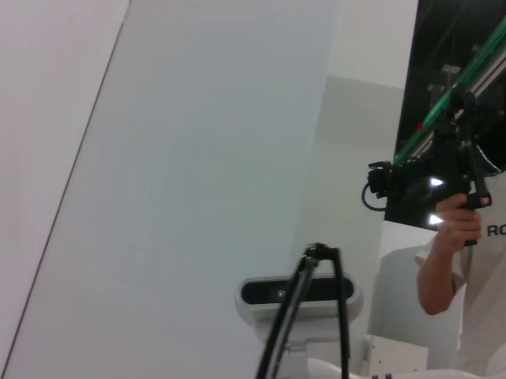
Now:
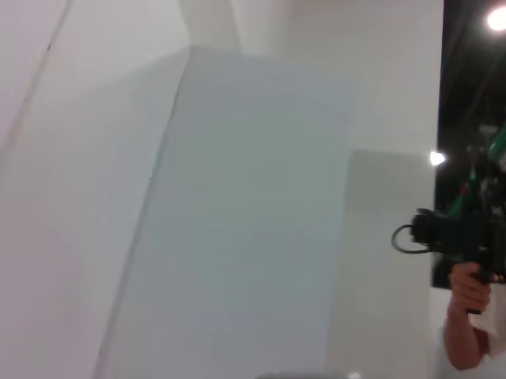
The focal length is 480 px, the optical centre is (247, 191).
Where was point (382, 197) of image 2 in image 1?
[346, 130]
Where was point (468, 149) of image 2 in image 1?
[429, 88]
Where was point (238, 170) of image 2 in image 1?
[205, 83]
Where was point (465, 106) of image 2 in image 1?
[431, 44]
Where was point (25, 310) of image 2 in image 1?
out of view
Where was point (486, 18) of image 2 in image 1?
out of view
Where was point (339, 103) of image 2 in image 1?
[322, 15]
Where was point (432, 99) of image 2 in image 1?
[406, 30]
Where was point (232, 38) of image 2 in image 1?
out of view
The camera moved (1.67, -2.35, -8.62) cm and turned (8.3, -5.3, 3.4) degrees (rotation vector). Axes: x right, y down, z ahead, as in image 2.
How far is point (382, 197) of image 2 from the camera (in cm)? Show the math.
Same point in image 1: (346, 130)
Lens distortion: small
Without the rotation = (346, 130) rotated by (-8.3, 5.3, -3.4) degrees = (390, 192)
Parallax in x = 390 - 382 = 8 px, too small to triangulate
Depth by eye: about 220.3 cm
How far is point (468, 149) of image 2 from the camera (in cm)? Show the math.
Same point in image 1: (429, 88)
Lens distortion: small
Without the rotation = (429, 88) rotated by (-8.3, 5.3, -3.4) degrees = (472, 144)
Parallax in y = 144 - 149 = -5 px, too small to triangulate
Depth by eye: about 569.7 cm
